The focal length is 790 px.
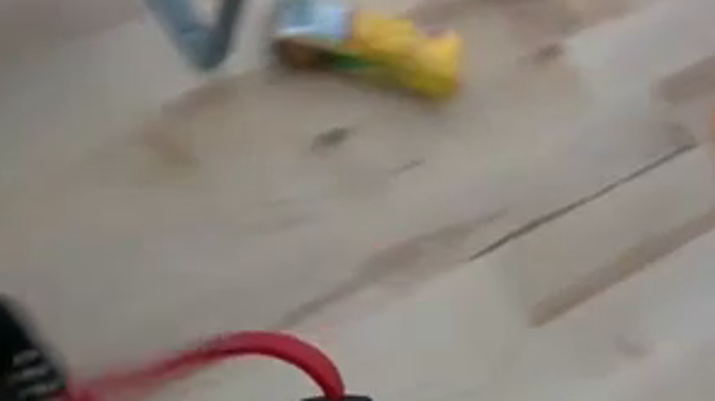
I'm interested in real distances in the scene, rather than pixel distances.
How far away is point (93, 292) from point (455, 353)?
16.7cm

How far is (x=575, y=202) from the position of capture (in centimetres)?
42.6

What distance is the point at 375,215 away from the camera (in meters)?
0.382

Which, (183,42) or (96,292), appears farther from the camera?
(183,42)

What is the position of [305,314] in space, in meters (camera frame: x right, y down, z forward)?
(-0.024, 0.051, 0.350)

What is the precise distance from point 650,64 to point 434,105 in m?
0.146

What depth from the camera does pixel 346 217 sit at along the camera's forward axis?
376 millimetres

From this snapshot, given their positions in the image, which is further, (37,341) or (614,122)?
(614,122)

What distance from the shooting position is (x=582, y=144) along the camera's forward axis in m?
0.443

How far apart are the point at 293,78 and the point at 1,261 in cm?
16.6

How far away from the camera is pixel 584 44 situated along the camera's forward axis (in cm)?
47.2

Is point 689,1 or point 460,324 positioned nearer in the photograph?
point 460,324

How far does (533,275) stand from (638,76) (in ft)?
0.490

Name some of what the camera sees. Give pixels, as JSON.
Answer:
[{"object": "red rubber band", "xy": [266, 343]}]

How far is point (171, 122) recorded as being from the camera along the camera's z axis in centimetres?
36.4

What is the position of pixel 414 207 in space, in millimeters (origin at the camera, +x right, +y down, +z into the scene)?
(27, 4, 391)

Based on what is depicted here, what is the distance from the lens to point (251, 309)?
0.340 m

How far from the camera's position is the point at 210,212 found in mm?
353
